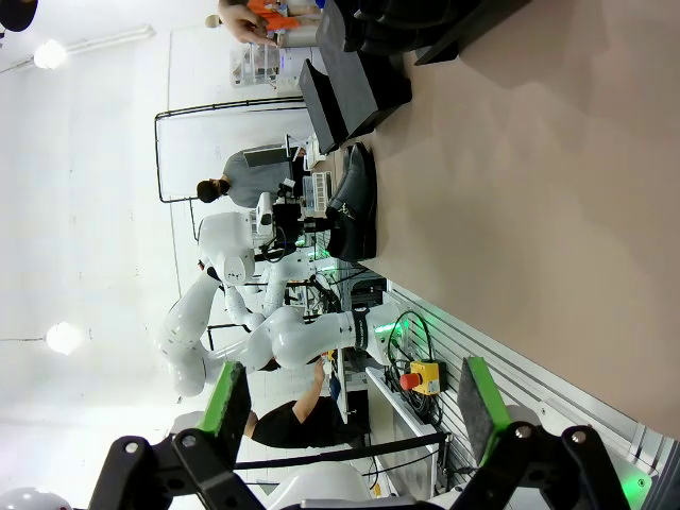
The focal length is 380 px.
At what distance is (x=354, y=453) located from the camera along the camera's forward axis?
73.3 cm

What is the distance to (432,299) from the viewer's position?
1.938 feet

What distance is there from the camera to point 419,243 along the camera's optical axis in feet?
2.061

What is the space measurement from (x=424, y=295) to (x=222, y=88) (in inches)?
195.39

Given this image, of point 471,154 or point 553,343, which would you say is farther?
point 471,154

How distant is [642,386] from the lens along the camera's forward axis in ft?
0.684

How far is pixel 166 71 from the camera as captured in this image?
4.351 m

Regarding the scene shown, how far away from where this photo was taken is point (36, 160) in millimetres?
3817

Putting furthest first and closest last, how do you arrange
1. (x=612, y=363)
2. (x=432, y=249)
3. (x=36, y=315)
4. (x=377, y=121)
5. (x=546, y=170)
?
(x=36, y=315) → (x=377, y=121) → (x=432, y=249) → (x=546, y=170) → (x=612, y=363)

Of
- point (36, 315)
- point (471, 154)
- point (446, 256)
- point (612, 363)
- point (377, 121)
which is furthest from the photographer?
point (36, 315)

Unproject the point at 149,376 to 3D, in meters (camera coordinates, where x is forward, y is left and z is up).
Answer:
(4.366, 2.459, -1.457)

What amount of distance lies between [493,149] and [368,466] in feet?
4.949

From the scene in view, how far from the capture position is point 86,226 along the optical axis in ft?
13.491

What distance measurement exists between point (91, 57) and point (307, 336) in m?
5.358

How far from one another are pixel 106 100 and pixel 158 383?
12.345ft

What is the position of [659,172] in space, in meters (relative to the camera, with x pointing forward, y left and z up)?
(0.186, -0.210, 0.060)

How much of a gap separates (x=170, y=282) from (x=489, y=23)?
4.750 metres

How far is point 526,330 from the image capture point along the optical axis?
358 mm

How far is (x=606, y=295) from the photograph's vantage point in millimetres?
249

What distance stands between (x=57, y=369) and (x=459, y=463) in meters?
5.255

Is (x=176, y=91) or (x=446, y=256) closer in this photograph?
(x=446, y=256)

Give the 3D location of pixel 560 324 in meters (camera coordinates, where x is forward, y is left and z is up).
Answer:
(0.307, -0.199, -0.056)

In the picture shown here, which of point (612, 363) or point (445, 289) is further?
point (445, 289)
